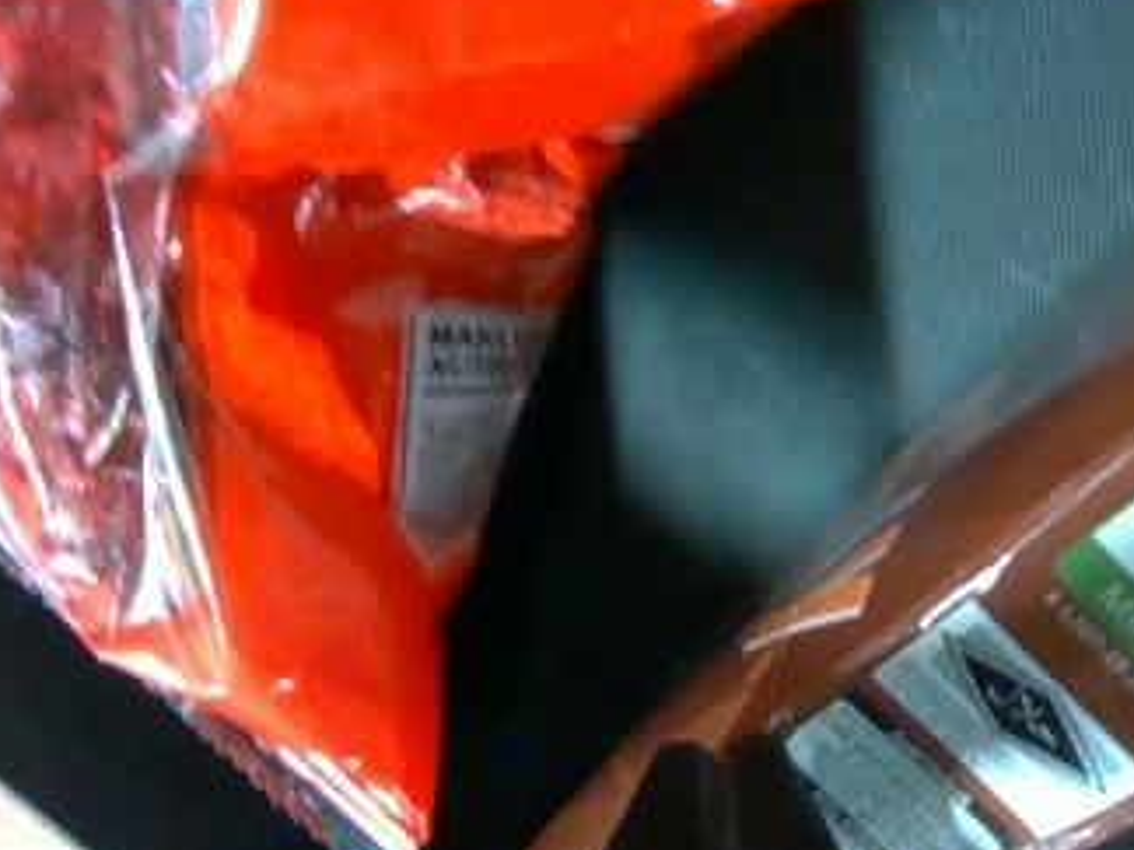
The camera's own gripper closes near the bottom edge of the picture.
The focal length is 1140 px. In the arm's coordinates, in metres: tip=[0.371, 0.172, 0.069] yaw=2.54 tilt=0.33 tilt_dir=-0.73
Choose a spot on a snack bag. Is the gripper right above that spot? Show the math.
Snack bag: pixel (166, 250)
Where the gripper would land: (776, 668)
Offset right in the image ≈ -0.053 m
Offset up in the image ≈ 0.042 m
Image right, in the arm's axes = (cos(yaw), sin(yaw)) = (cos(2.54), sin(2.54)) = (-0.824, 0.566)
Image up, in the arm's axes = (-sin(yaw), cos(yaw)) = (-0.566, -0.824)
Move = offset right * image right + offset up * image up = -0.053 * (-0.824, 0.566) + 0.042 * (-0.566, -0.824) = (0.020, -0.065) m
Goal = tip + move = (0.371, 0.172) + (0.020, -0.065) = (0.391, 0.107) m
Length of the move = sqrt(0.020^2 + (-0.065)^2) = 0.068 m
Lined up (within 0.02 m)? 0.068 >= 0.02, so no
